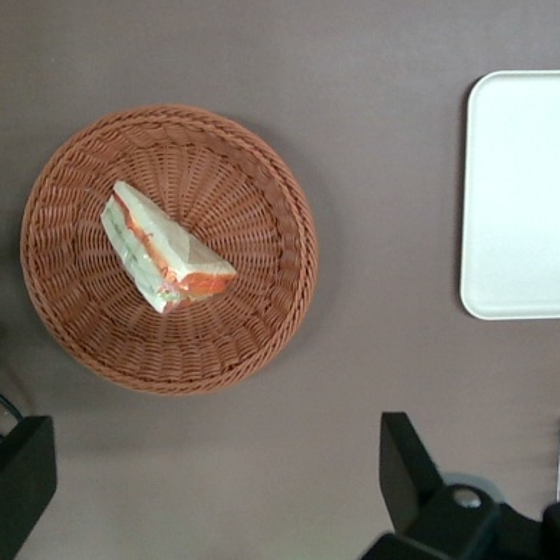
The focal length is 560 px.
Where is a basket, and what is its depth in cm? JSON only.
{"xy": [257, 155], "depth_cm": 53.3}
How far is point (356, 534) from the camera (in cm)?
68.1
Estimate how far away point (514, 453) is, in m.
0.66
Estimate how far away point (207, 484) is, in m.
0.67
